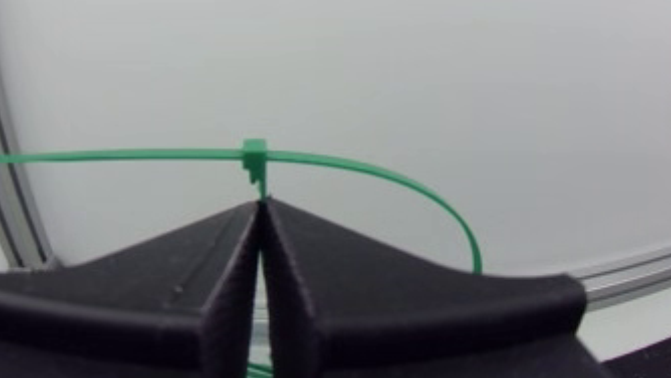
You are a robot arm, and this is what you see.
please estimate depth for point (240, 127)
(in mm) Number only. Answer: 382
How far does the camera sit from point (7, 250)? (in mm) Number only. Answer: 401
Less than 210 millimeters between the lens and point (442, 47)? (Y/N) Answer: N.
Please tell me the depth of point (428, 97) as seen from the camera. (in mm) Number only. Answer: 376
